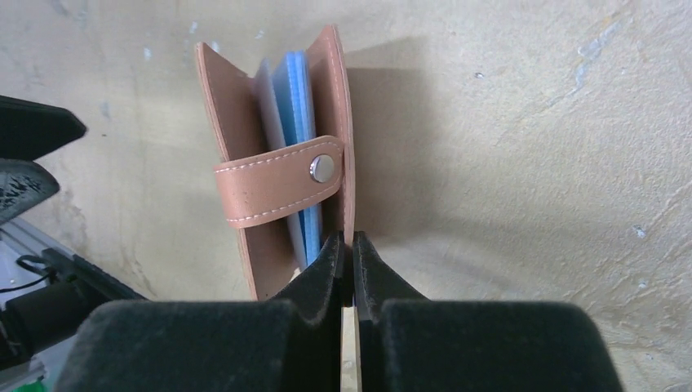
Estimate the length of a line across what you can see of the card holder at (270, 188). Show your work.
Real span ≈ 4.7 cm
Edge pixels: (215, 174), (352, 152)
Span in the image = sqrt((352 - 215)^2 + (174 - 152)^2) = 139 px
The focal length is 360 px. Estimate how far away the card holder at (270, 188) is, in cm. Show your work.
Depth = focal length * real span / span in the image = 360 * 4.7 / 139 = 12.2 cm
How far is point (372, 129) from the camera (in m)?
0.17
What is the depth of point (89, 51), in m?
0.28
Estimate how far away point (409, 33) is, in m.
0.14
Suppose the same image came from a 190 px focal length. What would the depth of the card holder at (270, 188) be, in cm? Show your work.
Depth = focal length * real span / span in the image = 190 * 4.7 / 139 = 6.4 cm
